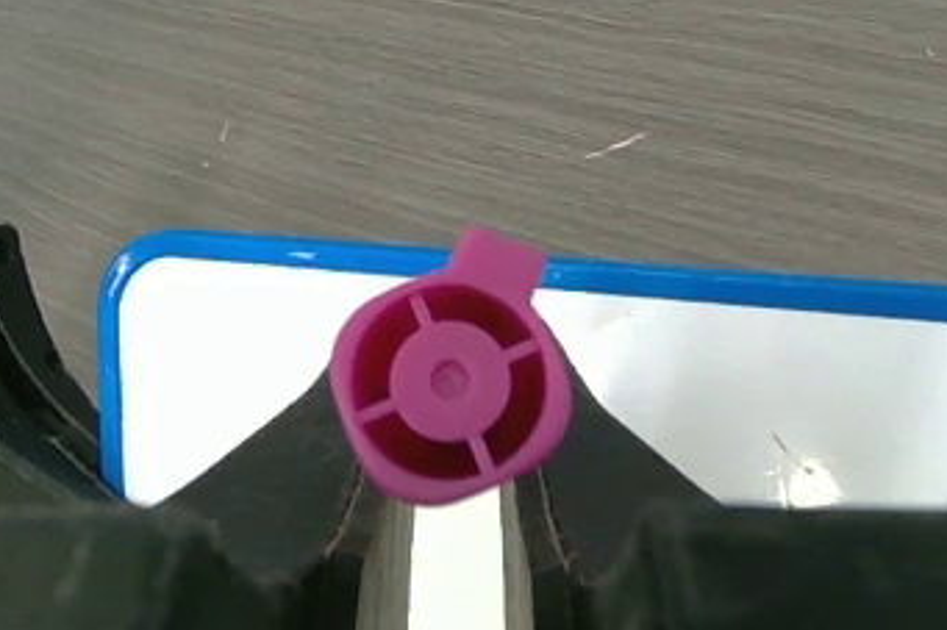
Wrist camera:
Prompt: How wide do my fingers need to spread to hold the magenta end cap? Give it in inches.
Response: 0.7 inches

